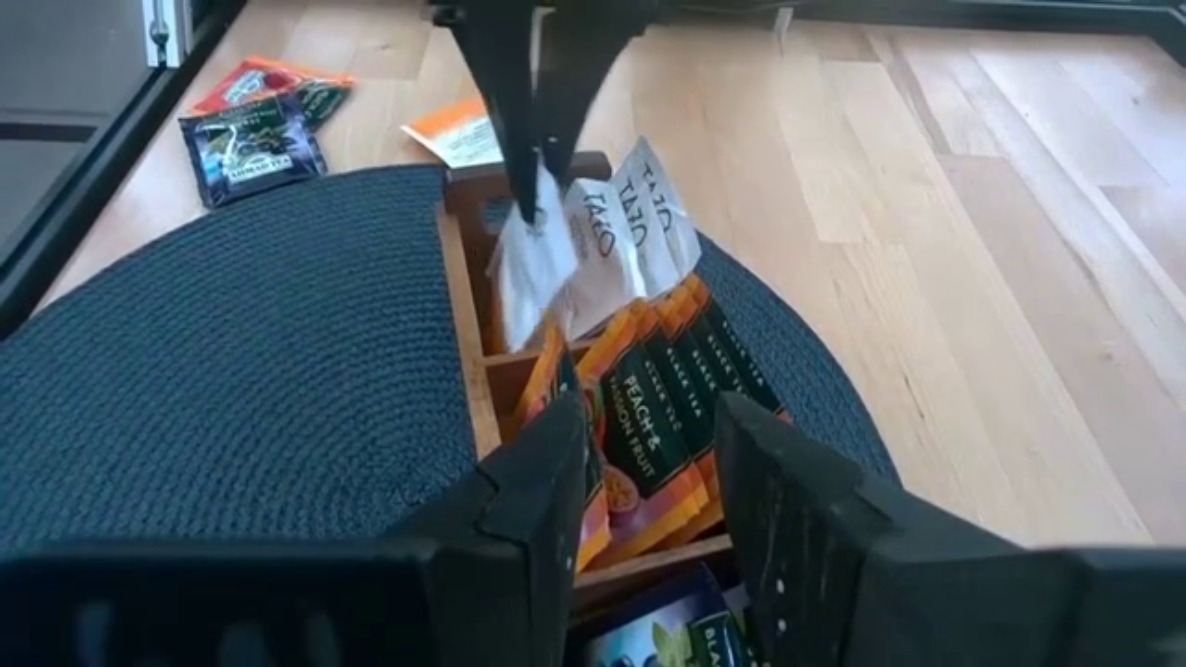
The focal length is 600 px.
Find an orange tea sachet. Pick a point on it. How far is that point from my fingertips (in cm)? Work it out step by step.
Where the fingertips would meet: pixel (653, 437), depth ≈ 10.9 cm
Orange tea sachet: pixel (656, 493), depth ≈ 17.6 cm
Ahead = object depth - fingertip depth = 17.6 - 10.9 = 6.7 cm
Right of the fingertips ≈ 0.7 cm
Down from the fingertips ≈ 2.8 cm
Straight-line distance = √(ahead² + right² + down²) = √(6.7² + 0.7² + 2.8²) = 7.3 cm
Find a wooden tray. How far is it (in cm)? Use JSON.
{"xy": [475, 184], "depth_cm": 24.3}
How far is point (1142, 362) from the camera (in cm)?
28.6
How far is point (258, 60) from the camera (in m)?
0.394
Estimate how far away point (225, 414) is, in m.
0.243
